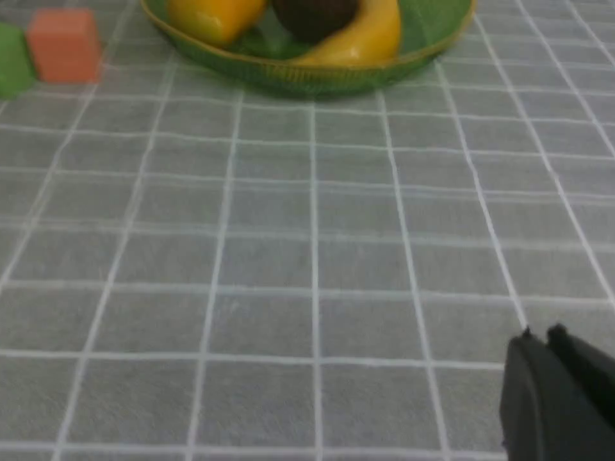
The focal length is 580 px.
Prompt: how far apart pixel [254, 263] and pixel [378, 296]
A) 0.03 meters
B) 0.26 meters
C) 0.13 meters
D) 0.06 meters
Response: D

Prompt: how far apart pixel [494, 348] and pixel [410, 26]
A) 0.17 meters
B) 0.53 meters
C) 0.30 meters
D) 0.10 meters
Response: C

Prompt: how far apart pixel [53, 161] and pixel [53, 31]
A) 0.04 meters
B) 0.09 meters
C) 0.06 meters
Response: B

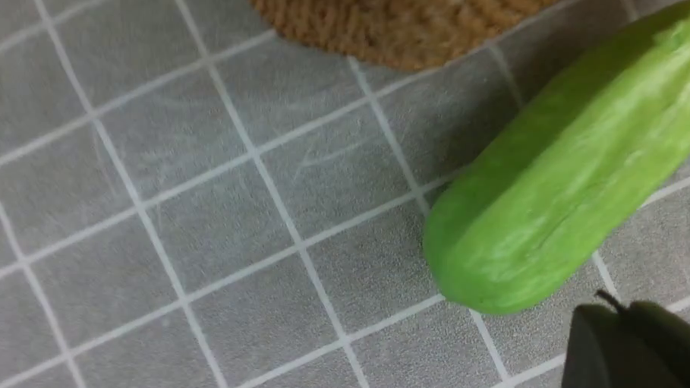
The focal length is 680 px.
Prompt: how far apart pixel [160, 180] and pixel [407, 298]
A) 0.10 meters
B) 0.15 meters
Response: A

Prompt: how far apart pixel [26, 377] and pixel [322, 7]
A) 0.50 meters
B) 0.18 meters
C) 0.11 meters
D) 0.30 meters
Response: B

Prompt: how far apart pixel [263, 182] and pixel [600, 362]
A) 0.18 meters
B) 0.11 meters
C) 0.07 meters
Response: A

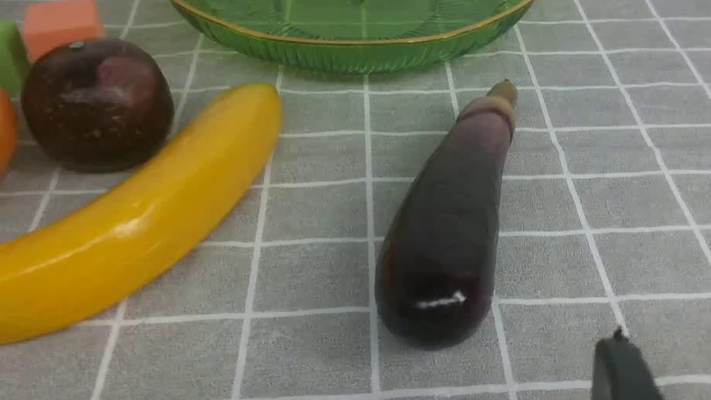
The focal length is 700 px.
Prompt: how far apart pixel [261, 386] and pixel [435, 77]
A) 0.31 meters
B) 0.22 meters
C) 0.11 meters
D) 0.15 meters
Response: B

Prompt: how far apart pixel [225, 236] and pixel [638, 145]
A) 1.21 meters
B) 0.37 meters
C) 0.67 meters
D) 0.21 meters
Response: D

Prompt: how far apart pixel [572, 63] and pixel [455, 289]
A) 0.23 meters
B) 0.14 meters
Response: A

